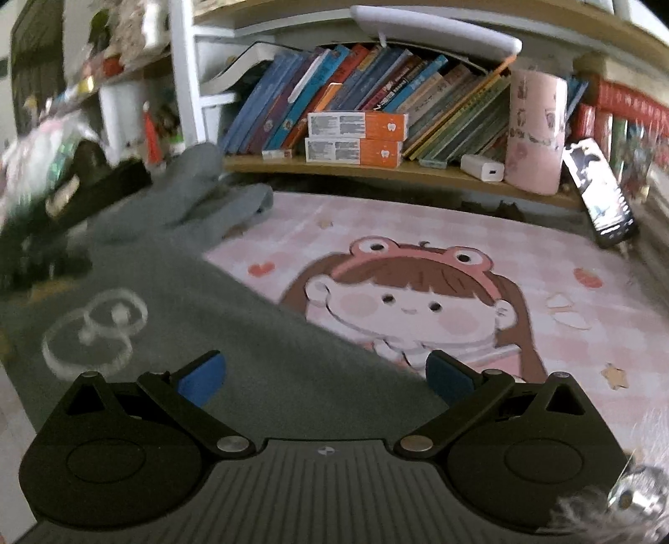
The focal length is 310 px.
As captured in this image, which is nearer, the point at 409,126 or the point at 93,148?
the point at 409,126

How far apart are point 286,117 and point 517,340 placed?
491 mm

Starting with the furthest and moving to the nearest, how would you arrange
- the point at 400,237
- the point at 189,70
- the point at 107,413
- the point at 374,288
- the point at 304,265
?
the point at 189,70, the point at 400,237, the point at 304,265, the point at 374,288, the point at 107,413

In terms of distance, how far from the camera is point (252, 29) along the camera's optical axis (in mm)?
456

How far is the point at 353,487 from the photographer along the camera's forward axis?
4.5cm

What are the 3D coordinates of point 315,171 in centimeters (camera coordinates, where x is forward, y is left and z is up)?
(46.3, 1.2, 16.4)

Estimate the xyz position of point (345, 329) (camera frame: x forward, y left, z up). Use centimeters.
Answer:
(21.2, -1.5, -3.5)

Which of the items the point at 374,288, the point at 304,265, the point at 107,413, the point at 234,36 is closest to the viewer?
the point at 107,413

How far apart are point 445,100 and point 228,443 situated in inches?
19.65

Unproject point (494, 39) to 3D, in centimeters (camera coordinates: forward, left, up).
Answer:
(24.2, -19.9, 27.8)

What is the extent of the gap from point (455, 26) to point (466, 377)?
37.6 centimetres

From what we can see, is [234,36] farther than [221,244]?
Yes

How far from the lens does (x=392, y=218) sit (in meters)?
0.370

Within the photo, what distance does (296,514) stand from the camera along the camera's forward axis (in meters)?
0.039

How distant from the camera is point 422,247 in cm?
30.4

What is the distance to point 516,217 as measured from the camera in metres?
0.504

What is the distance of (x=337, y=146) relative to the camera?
437 mm

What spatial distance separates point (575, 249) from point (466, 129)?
0.236 m

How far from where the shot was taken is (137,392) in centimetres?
7.2

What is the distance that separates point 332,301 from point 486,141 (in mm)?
361

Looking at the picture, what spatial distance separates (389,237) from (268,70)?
394mm

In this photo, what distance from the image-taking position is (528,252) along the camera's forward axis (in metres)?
0.287

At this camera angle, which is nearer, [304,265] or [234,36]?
[304,265]
